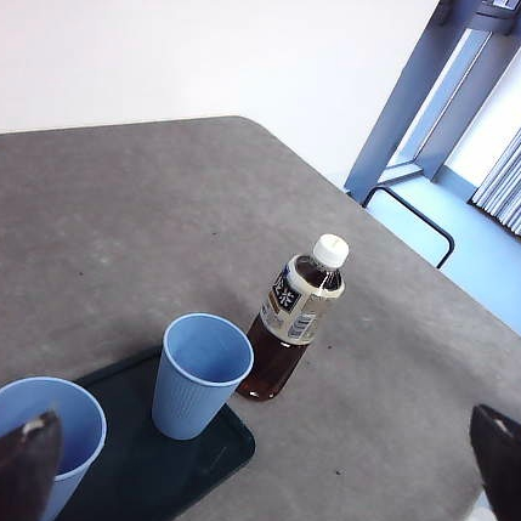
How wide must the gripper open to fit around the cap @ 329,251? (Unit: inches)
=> about 1.2 in
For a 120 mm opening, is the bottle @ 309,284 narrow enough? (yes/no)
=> yes
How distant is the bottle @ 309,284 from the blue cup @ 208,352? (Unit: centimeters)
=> about 12.2 cm
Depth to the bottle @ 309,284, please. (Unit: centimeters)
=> about 53.2 cm
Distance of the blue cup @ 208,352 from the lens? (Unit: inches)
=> about 21.7 in
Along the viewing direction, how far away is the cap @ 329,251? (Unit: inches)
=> about 20.6 in
